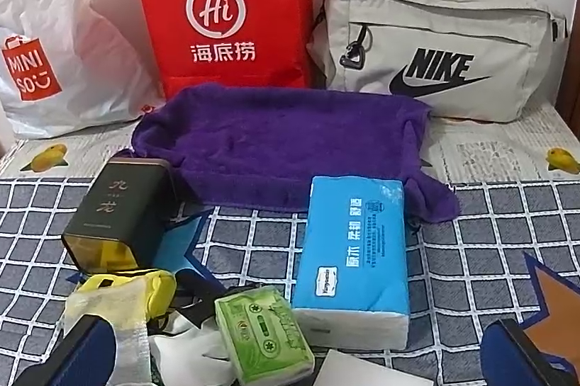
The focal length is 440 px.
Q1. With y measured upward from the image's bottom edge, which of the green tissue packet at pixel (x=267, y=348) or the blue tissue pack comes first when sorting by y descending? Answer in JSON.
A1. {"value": "the blue tissue pack"}

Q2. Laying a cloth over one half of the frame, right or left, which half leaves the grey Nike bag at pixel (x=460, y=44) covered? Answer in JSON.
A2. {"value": "right"}

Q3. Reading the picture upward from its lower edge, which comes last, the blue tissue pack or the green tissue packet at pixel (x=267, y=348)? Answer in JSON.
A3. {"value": "the blue tissue pack"}

